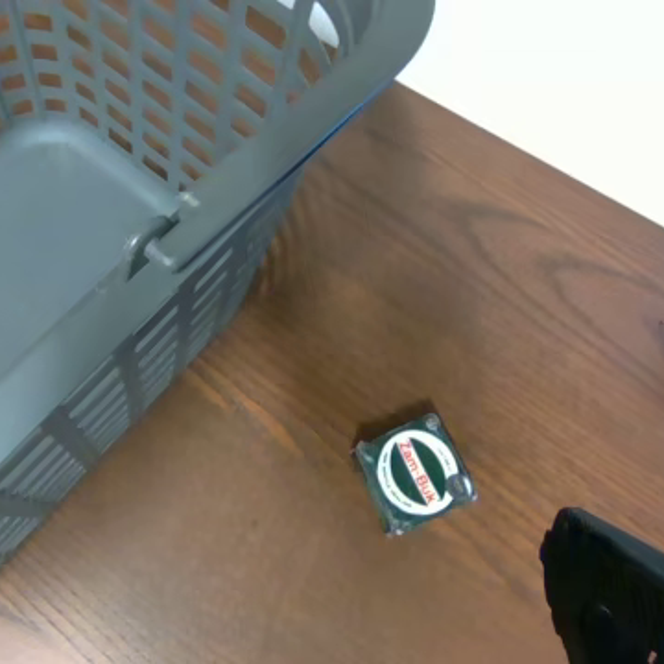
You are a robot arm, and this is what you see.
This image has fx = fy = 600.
**Question:** Grasp planning: width of the green packet? Answer in a sentence.
**Answer:** The green packet has a width of 0.067 m.

**Question:** the grey basket vs the green packet, which is further away
Answer in a sentence.
**Answer:** Of the grey basket and the green packet, the one with the larger depth is the grey basket.

